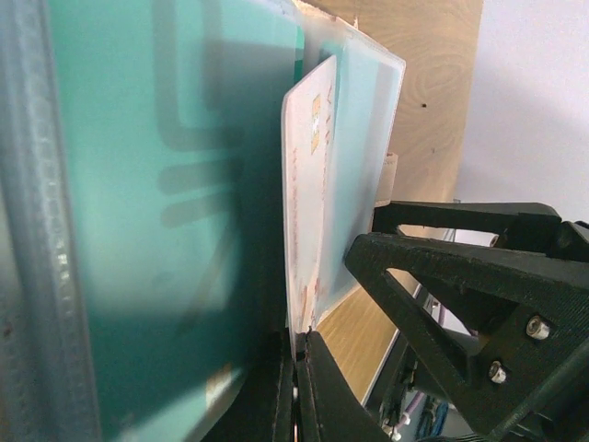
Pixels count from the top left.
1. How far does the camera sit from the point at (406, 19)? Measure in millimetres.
It's 176 millimetres away.
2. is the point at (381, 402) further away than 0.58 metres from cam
no
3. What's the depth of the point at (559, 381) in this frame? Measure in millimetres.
Maybe 104 millimetres.
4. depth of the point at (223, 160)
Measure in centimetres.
Approximately 7.1 centimetres.
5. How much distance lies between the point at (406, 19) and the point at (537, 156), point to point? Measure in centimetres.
40.9 centimetres or so.
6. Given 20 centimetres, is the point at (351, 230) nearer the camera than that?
yes
